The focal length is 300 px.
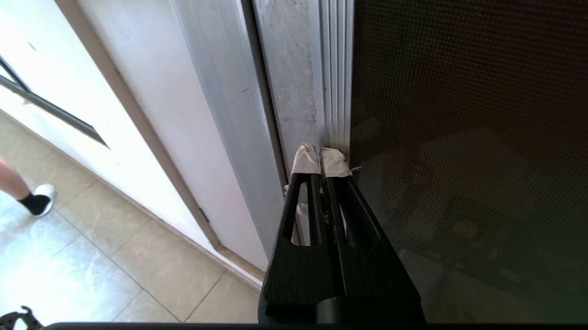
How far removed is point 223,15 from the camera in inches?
13.33

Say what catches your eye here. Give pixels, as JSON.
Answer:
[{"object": "white shoe", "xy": [45, 190]}, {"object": "tiled floor", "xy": [115, 266]}]

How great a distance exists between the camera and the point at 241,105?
0.42 metres
